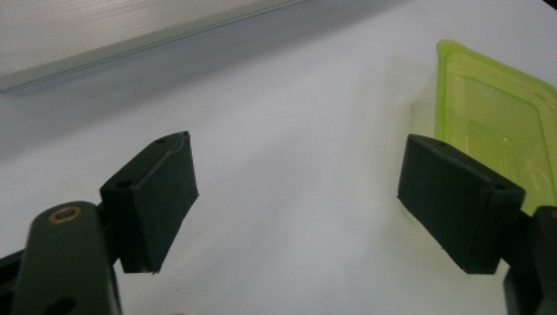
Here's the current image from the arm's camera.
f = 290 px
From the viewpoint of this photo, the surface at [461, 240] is 7.4 centimetres away.
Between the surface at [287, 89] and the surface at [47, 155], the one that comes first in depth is the surface at [47, 155].
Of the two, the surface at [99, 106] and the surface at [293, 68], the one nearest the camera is the surface at [99, 106].
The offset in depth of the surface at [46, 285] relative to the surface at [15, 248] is -8.9 centimetres.
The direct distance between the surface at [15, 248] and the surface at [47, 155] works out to 5.2 centimetres.
